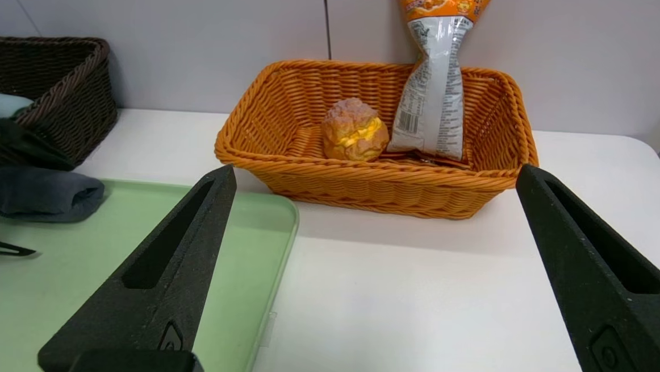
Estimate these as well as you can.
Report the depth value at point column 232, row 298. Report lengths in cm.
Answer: 33.3 cm.
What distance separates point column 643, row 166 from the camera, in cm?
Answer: 41.8 cm.
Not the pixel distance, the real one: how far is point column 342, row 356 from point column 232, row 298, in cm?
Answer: 11.1 cm.
